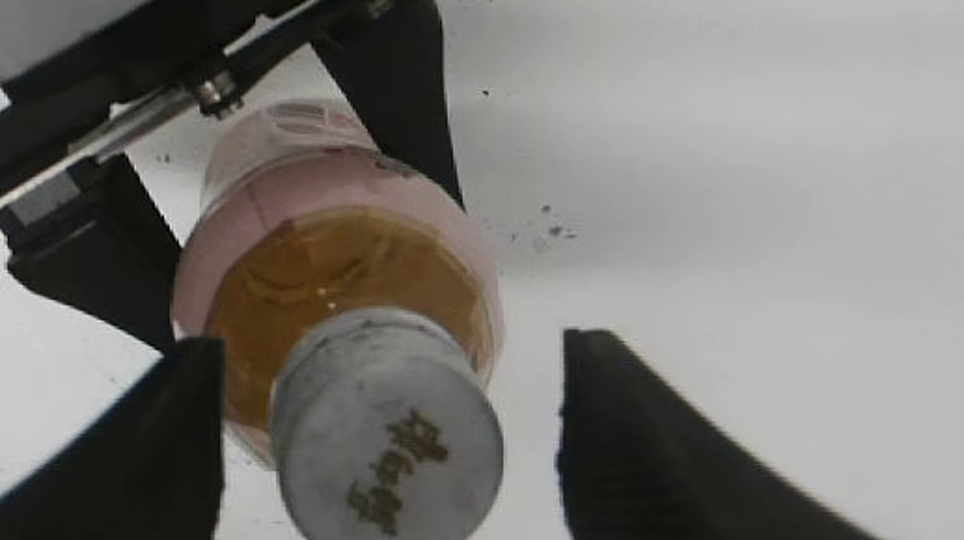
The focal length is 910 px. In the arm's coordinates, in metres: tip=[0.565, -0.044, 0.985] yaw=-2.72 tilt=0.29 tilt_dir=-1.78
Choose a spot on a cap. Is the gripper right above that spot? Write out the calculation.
Cap: pixel (388, 445)
Spot straight below the gripper: (398, 405)
Offset right in the image ≈ -0.004 m
Offset up in the image ≈ 0.002 m
Image right, in the arm's axes = (cos(yaw), sin(yaw)) = (cos(-2.72), sin(-2.72)) = (-0.912, -0.409)
Image up, in the arm's axes = (-sin(yaw), cos(yaw)) = (0.409, -0.912)
Move = offset right · image right + offset up · image up = -0.004 · (-0.912, -0.409) + 0.002 · (0.409, -0.912) = (0.004, 0.000) m
Goal = tip + move = (0.565, -0.044) + (0.004, 0.000) = (0.569, -0.044) m
Distance to move = √(0.004² + 0.000²) = 0.004 m
Lined up (within 0.02 m)? 0.004 < 0.02, so yes
